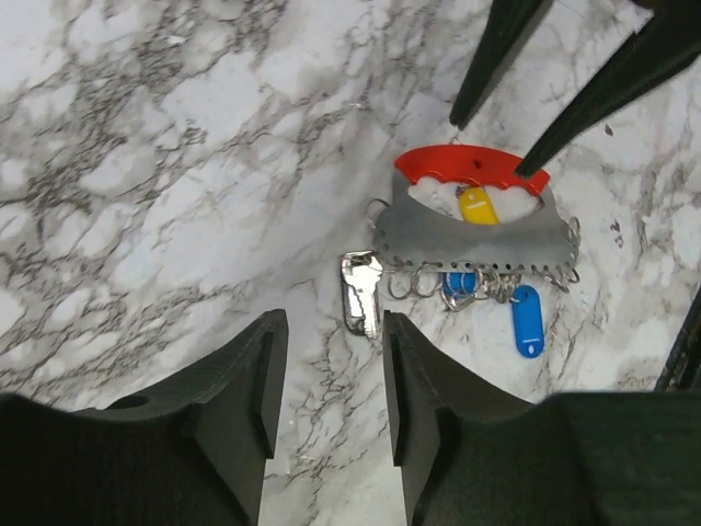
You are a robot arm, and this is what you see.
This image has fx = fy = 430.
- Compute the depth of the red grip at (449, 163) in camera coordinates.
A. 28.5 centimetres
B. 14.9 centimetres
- A.
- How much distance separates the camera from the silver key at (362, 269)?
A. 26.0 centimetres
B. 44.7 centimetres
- A.
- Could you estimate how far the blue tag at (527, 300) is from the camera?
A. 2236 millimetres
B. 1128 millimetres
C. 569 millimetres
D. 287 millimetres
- D.
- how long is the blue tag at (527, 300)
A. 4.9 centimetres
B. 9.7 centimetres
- A.
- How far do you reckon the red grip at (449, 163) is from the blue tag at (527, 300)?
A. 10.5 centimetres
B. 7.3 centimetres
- A.
